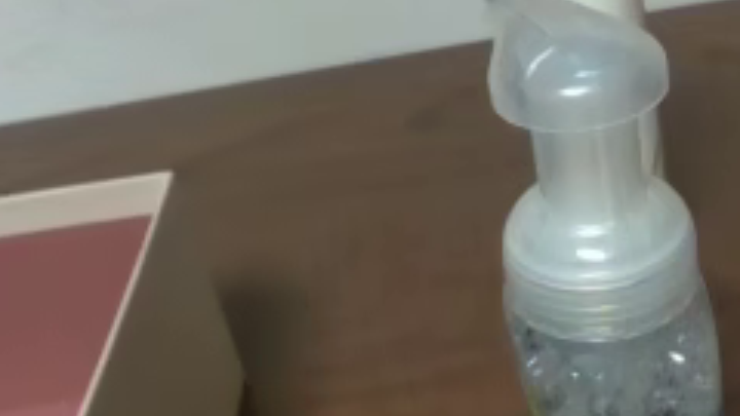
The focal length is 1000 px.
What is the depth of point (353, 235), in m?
0.45
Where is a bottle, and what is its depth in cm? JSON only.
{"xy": [608, 312], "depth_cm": 19.4}
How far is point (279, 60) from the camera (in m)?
0.60
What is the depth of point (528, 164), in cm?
48.6
